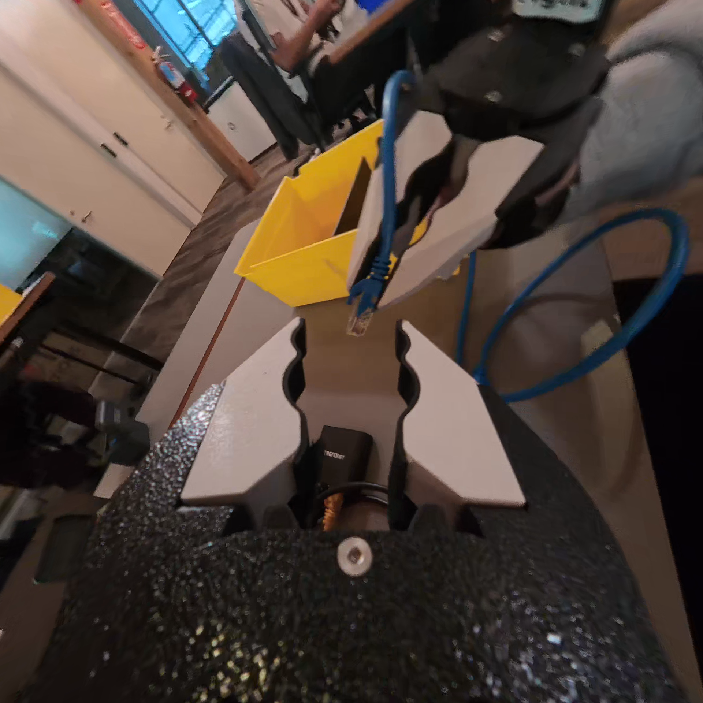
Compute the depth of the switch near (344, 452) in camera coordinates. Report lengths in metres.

0.269 metres

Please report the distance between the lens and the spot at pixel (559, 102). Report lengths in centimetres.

13.3 centimetres

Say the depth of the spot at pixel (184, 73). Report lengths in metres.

3.890 metres

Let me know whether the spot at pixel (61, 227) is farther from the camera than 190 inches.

No

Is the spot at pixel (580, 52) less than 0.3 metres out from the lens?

Yes

